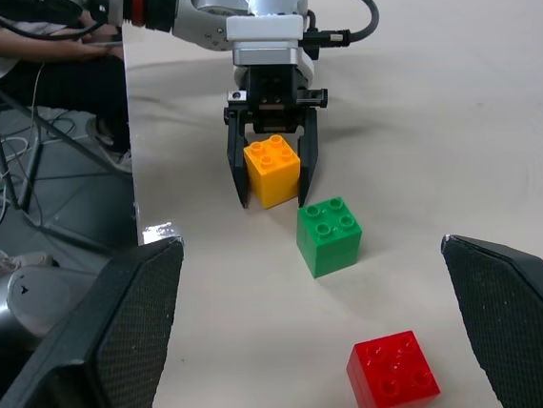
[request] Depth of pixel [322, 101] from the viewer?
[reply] 28.8 cm
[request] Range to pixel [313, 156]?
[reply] 28.2 cm
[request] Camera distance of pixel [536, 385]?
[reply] 6.5 cm
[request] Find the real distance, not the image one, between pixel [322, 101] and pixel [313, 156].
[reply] 4.4 cm
